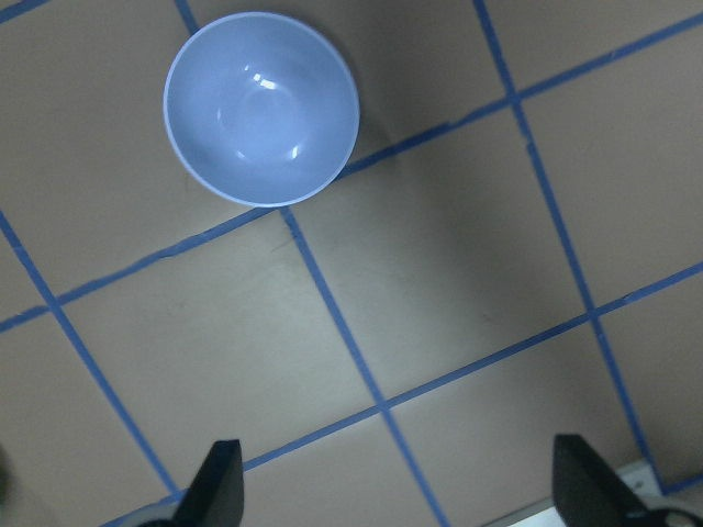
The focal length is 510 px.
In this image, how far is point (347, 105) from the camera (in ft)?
1.360

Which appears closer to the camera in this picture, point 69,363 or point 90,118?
point 90,118

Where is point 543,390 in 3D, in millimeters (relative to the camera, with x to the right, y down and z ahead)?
(201, 133, 542)

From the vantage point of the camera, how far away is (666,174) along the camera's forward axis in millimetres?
501

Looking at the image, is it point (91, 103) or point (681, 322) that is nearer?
point (91, 103)

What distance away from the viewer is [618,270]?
51.9cm

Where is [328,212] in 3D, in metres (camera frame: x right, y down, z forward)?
(-0.024, -0.051, 0.484)

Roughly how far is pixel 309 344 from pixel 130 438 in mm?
207

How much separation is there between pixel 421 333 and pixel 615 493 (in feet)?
1.330

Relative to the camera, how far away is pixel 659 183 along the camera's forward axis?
1.649ft

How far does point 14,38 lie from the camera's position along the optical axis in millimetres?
432

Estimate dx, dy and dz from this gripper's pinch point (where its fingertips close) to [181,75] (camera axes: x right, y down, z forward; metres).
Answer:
(-0.144, -0.202, 0.227)

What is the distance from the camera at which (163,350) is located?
50.1cm

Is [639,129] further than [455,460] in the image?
No

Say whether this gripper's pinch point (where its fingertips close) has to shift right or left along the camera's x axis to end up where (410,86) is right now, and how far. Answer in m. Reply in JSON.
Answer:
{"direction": "right", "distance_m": 0.039}

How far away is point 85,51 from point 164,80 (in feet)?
0.230

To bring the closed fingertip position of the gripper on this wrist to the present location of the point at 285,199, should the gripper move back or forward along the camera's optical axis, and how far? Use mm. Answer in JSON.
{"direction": "forward", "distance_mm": 251}

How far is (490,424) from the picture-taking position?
546 millimetres

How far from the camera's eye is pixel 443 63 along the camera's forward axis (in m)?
0.463

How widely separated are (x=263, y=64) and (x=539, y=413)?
1.463 feet

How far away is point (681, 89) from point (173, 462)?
62.6 centimetres

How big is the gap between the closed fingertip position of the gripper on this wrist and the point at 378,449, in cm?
40.6

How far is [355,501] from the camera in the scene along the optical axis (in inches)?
21.82

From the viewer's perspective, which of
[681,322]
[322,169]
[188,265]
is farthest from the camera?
[681,322]

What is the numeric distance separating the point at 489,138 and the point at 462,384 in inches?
9.87

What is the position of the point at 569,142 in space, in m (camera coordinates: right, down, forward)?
(0.206, -0.118, 0.487)

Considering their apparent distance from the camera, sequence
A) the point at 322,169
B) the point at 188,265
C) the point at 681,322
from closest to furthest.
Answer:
1. the point at 322,169
2. the point at 188,265
3. the point at 681,322
